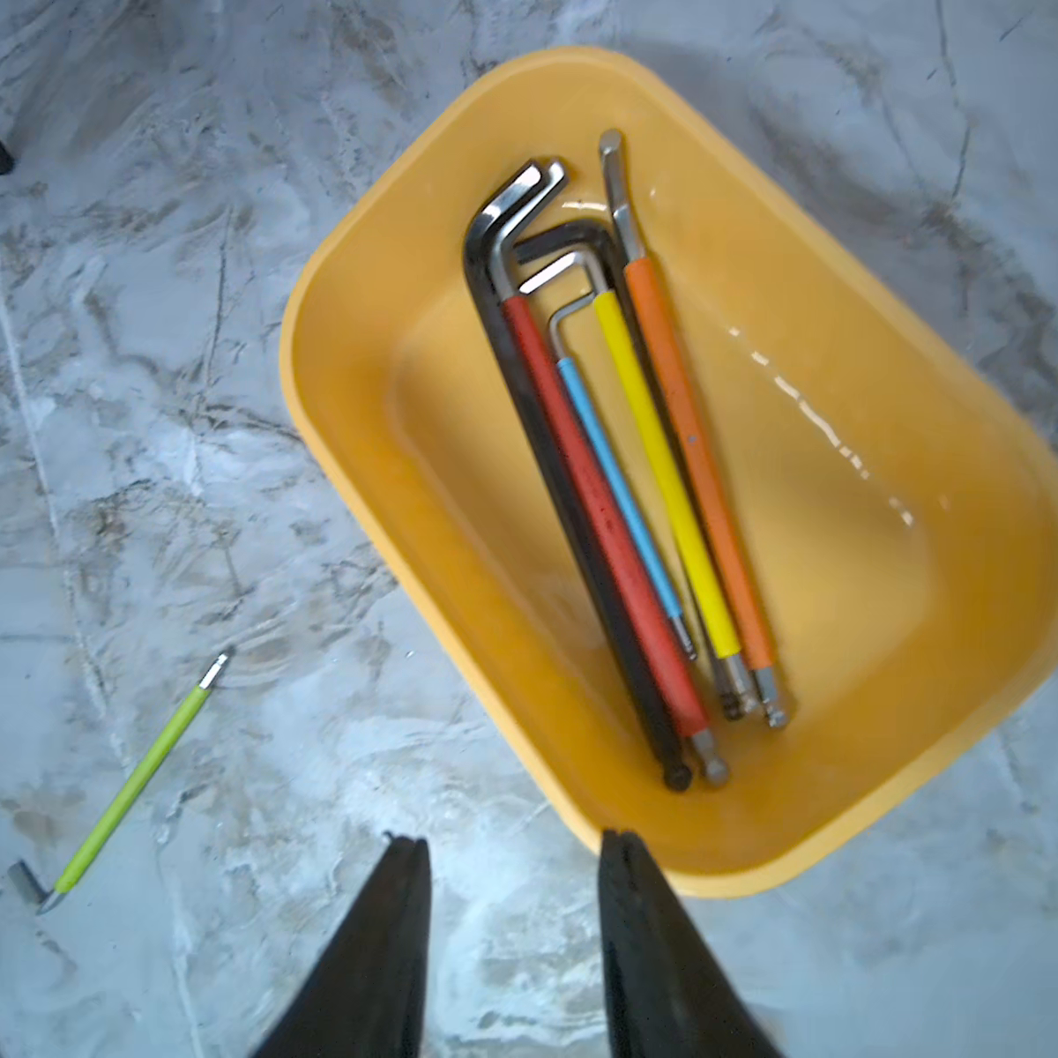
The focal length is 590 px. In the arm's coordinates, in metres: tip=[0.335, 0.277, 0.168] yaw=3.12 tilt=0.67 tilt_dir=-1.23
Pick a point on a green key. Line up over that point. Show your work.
Green key: pixel (130, 789)
Where the gripper would land: (619, 723)
Error right in the image ≈ -0.234 m
Error up in the image ≈ -0.039 m
Image right, in the arm's axes = (cos(yaw), sin(yaw)) = (cos(3.12), sin(3.12)) = (-1.000, 0.022)
Image up, in the arm's axes = (-sin(yaw), cos(yaw)) = (-0.022, -1.000)
Move = error right · image right + error up · image up = -0.234 · (-1.000, 0.022) + (-0.039) · (-0.022, -1.000) = (0.235, 0.034) m
New position = tip + move = (0.335, 0.277) + (0.235, 0.034) = (0.570, 0.311) m
Distance to move = √(0.235² + 0.034²) = 0.237 m
Lined up before moving (within 0.02 m)? 0.237 ≥ 0.02, so no
